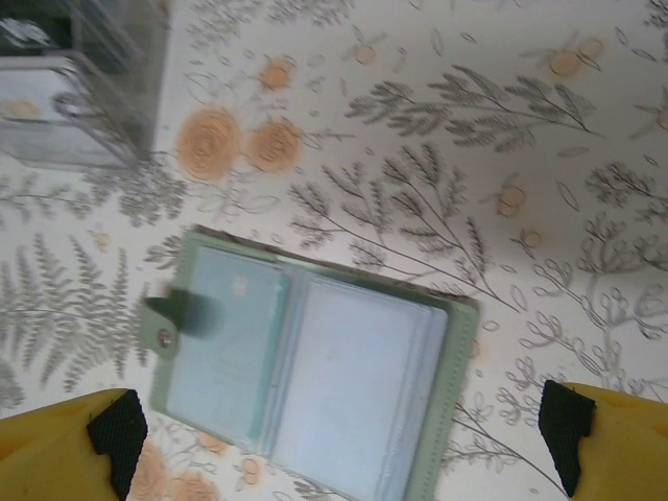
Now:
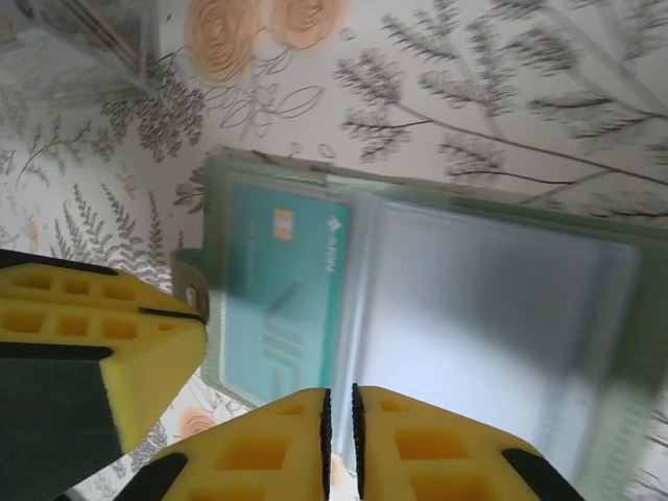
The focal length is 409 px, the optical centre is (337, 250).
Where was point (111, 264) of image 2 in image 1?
[64, 305]
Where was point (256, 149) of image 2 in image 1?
[224, 230]
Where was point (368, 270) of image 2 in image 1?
[299, 319]
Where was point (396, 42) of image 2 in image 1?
[329, 181]
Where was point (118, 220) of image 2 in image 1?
[82, 268]
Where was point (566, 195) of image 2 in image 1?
[416, 281]
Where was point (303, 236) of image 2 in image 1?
[254, 294]
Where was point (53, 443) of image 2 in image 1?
moved
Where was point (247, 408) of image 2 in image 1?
[187, 429]
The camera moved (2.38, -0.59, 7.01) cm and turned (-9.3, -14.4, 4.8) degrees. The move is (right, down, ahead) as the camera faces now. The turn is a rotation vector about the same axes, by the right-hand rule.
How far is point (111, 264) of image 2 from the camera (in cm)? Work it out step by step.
Same point in image 1: (64, 305)
Lens distortion: small
Corrected for the turn = (64, 305) rotated by (9.3, 14.4, -4.8) degrees = (198, 251)
Shift in x = 198 − 111 = 87 px
Pixels from centre = 198 − 337 = -139 px
Depth = (focal length × move right − pixels from centre × move ahead) / shift = (409 × 2.38 − (-139) × 7.01) / 87 = (973.42 − (-974.39)) / 87 = 1947.81 / 87 = 22.4 cm
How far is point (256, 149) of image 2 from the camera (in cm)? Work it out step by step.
Same point in image 1: (224, 230)
Lens distortion: small
Corrected for the turn = (224, 230) rotated by (9.3, 14.4, -4.8) degrees = (324, 169)
Shift in x = 324 − 256 = 68 px
Pixels from centre = 324 − 337 = -13 px
Depth = (focal length × move right − pixels from centre × move ahead) / shift = (409 × 2.38 − (-13) × 7.01) / 68 = (973.42 − (-91.13)) / 68 = 1064.55 / 68 = 15.7 cm
